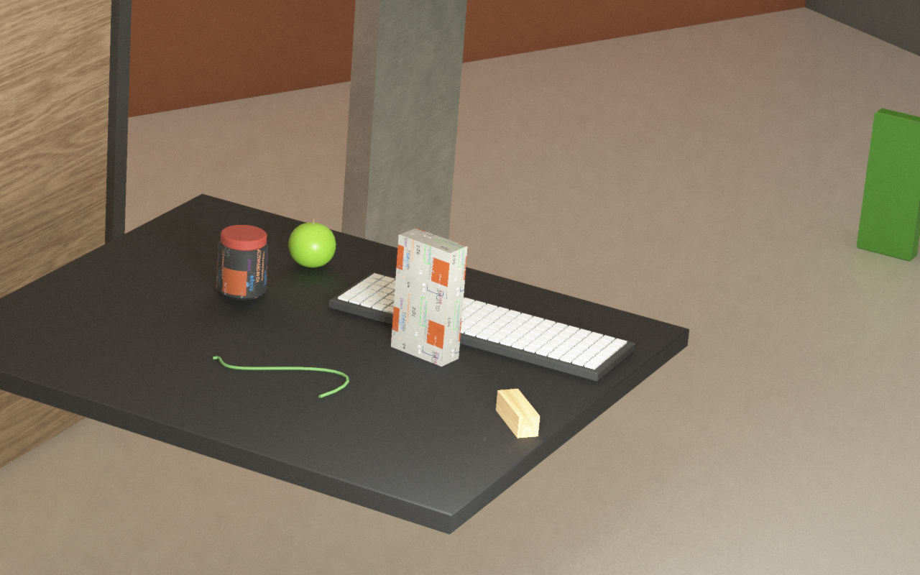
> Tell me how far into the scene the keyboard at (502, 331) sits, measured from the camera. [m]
4.19
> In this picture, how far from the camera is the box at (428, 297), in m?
4.08
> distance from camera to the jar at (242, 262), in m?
4.24
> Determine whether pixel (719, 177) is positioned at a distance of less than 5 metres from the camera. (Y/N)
N
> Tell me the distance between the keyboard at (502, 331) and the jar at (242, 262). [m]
0.39
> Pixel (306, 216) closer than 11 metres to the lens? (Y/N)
Y
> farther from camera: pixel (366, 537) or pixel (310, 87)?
pixel (310, 87)
